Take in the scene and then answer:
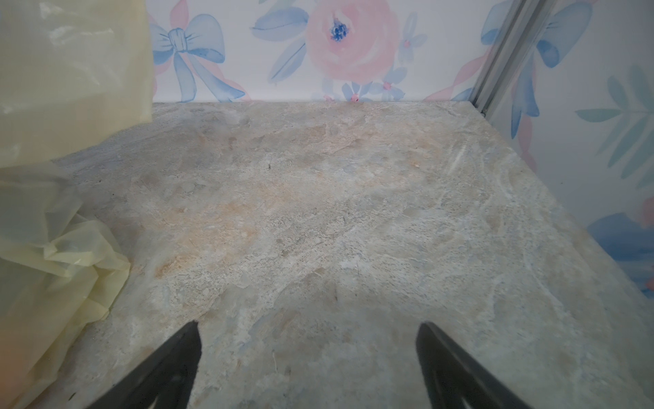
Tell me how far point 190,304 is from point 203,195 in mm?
112

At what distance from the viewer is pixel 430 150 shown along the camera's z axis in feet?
0.970

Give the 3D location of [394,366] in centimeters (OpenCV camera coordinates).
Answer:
(5.6, 9.9, 14.9)

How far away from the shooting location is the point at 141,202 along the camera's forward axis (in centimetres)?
24.5

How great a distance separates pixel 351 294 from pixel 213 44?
1.328ft

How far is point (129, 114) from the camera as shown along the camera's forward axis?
0.438 ft

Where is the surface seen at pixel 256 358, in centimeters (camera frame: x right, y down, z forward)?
(-3.5, 9.6, 15.4)

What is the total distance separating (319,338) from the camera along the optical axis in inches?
6.33

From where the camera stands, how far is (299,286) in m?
0.184

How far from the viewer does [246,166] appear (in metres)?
0.280

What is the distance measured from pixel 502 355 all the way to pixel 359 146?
233 mm

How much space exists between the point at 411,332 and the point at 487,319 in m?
0.058

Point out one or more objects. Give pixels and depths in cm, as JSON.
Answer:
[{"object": "bag", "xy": [52, 248], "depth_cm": 15.3}]

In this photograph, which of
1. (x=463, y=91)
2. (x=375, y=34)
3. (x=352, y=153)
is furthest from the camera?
(x=463, y=91)

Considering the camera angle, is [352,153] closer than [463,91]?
Yes

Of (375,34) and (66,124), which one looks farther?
(375,34)

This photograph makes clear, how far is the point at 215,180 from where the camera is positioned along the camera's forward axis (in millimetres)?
265

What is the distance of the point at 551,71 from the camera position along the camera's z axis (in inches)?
11.88
